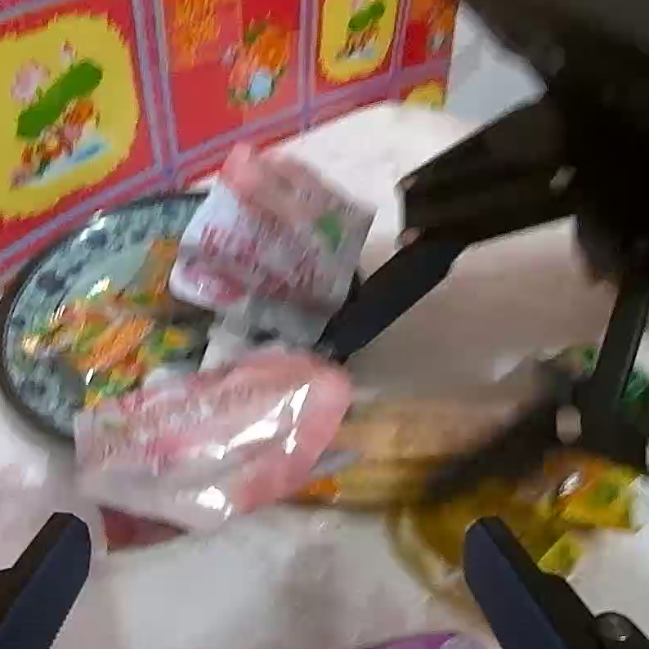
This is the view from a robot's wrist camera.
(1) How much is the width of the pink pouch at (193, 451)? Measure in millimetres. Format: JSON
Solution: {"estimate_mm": 36}
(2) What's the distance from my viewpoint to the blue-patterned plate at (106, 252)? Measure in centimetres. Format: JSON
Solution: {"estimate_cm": 26.6}
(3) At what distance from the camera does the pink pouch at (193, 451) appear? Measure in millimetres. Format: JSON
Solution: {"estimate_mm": 110}
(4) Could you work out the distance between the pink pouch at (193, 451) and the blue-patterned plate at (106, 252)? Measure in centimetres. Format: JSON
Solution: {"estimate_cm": 19.5}
